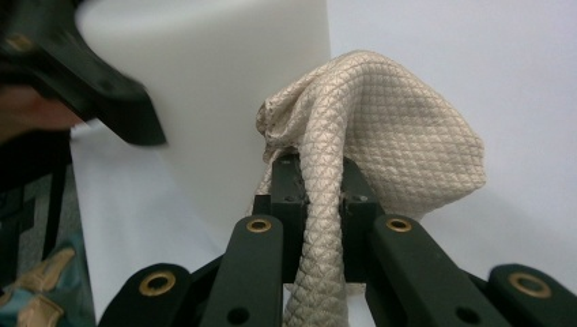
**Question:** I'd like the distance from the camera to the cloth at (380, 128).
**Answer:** ~10.0 centimetres.

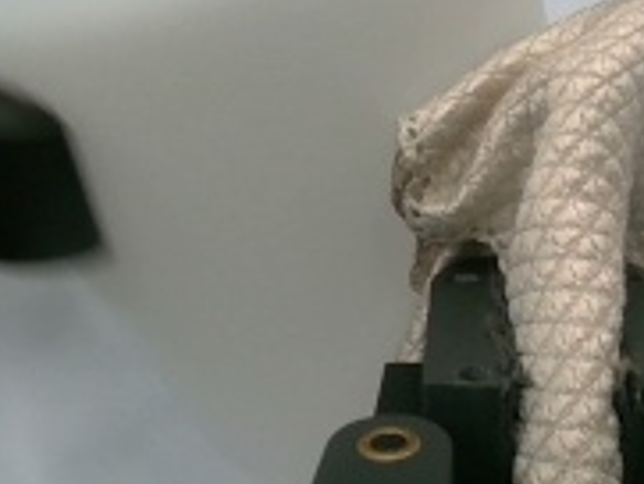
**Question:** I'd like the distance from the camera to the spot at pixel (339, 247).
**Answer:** ~11.2 centimetres.

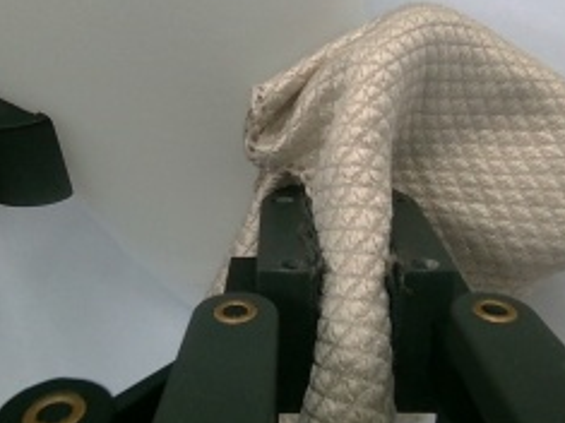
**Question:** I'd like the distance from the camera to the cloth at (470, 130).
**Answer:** ~10.2 centimetres.

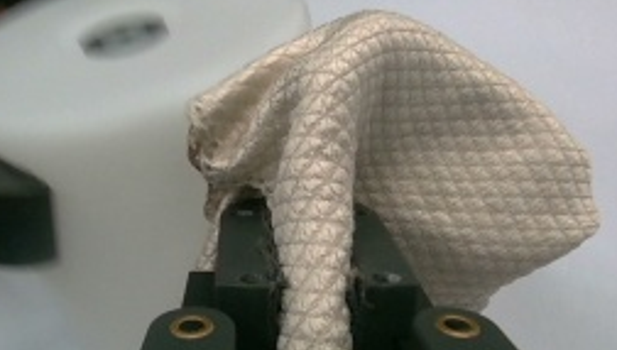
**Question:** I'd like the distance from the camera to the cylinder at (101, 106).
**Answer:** ~10.9 centimetres.

